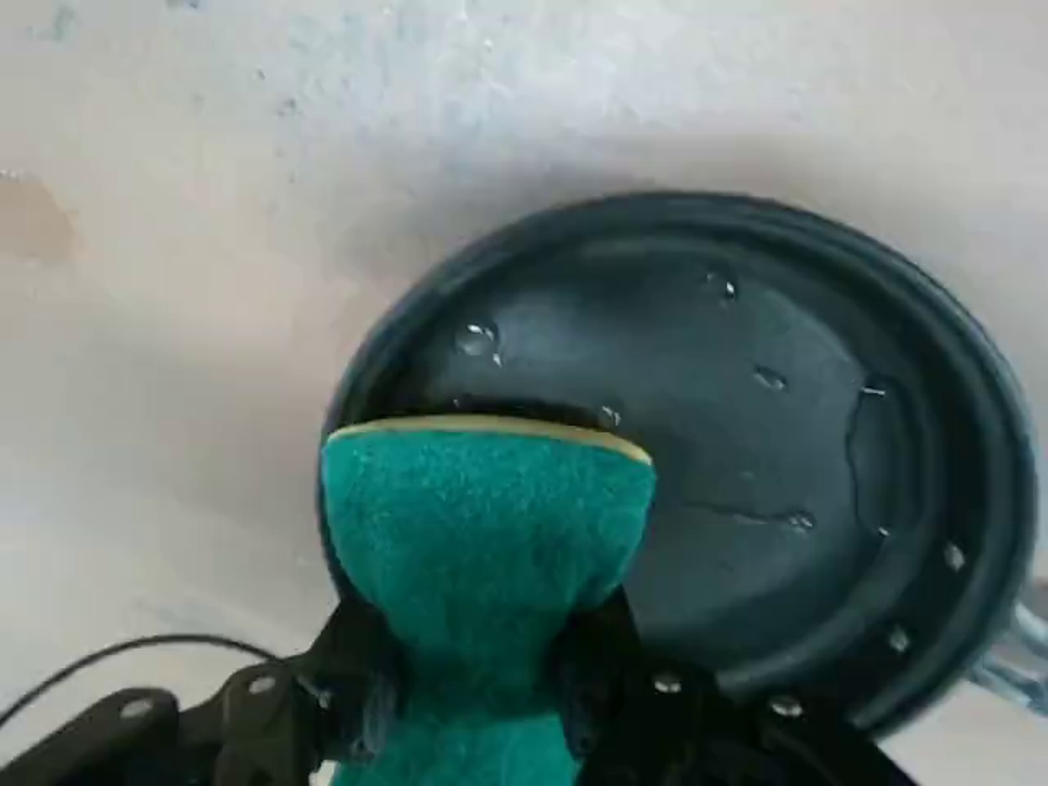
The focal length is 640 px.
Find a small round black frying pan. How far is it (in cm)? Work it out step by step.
Pixel: (827, 416)
Edges: (468, 248), (1011, 606)
Size in the image = sqrt((1011 - 468)^2 + (606 - 248)^2) = 650 px
Actual size ≈ 14.5 cm
Distance = focal length * actual size / size in the image = 640 * 14.5 / 650 = 14.3 cm
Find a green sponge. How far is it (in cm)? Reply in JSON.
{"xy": [482, 528], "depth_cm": 12.1}
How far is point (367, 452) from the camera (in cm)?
12.0
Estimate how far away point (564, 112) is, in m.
0.140
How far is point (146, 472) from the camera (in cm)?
19.7
